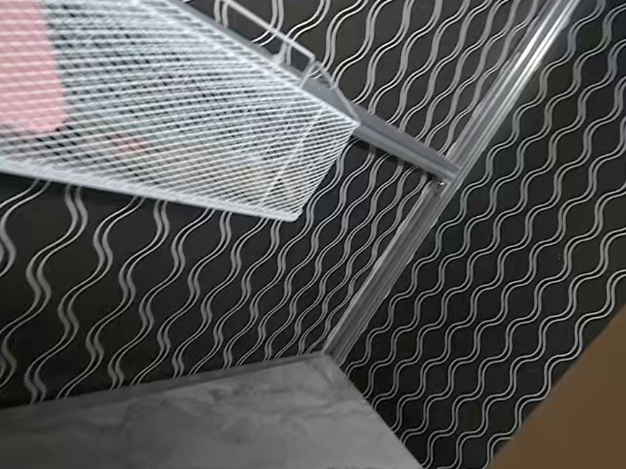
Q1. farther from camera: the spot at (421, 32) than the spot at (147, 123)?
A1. yes

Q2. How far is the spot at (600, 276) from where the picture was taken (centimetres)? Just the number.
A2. 67.6

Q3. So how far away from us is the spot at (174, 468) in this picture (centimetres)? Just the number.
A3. 58.5

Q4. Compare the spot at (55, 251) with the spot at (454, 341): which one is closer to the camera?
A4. spot at (55, 251)

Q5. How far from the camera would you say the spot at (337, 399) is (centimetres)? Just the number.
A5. 83.3

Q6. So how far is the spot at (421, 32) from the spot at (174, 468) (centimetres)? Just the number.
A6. 57.4

